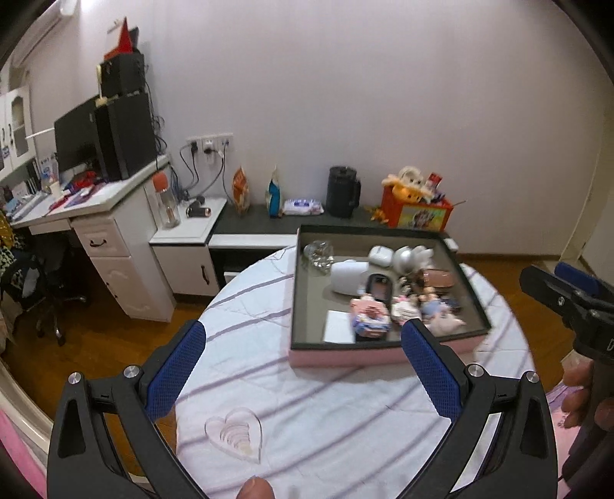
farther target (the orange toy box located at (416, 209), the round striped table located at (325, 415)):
the orange toy box
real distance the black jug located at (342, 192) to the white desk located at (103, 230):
41.2 in
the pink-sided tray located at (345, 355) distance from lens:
9.8 in
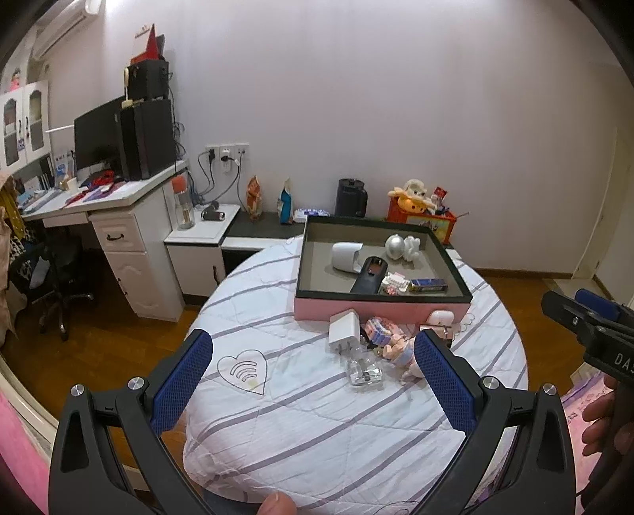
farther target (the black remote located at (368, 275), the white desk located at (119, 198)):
the white desk
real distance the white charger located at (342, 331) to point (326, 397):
3.6 in
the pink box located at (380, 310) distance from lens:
13.2 in
